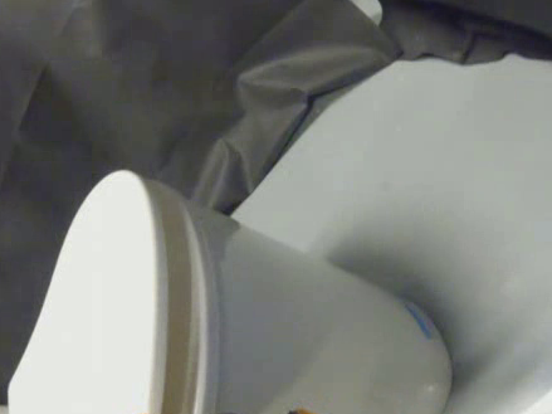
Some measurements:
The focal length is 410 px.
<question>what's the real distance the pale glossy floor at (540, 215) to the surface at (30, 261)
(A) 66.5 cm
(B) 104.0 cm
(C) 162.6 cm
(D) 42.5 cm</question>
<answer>B</answer>
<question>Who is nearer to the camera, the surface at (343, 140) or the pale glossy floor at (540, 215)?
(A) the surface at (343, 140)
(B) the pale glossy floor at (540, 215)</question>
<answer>B</answer>
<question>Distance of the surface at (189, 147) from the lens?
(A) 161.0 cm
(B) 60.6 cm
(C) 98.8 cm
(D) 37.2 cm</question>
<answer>C</answer>
